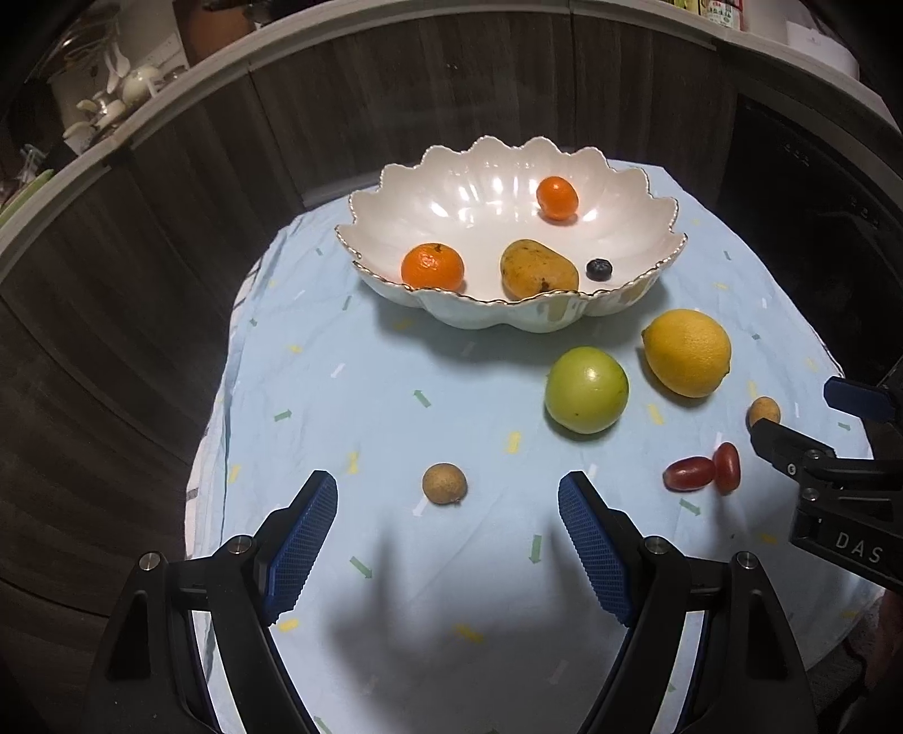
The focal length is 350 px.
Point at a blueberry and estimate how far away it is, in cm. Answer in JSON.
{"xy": [597, 269], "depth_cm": 25.1}
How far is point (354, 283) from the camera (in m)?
0.30
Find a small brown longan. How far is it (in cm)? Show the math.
Location: (443, 480)
Opposite edges: (422, 487), (465, 479)
Apparent size = √((465 − 422)² + (487 − 479)²) = 44 px
Actual size ≈ 2.3 cm
Depth = focal length × actual size ÷ apparent size = 350 × 2.3 ÷ 44 = 18.3 cm
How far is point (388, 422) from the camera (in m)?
0.22
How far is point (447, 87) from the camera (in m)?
0.46
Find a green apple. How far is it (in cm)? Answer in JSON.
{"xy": [587, 388], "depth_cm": 16.9}
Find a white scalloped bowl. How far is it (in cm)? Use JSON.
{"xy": [472, 202], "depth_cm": 33.7}
